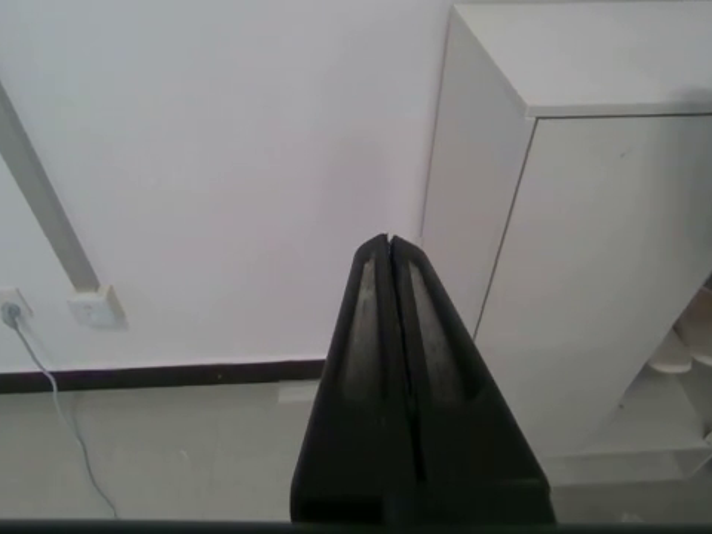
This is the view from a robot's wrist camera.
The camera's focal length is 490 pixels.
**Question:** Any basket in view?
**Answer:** No.

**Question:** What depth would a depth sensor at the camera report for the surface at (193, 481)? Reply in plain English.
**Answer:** Estimated at 104.4 cm.

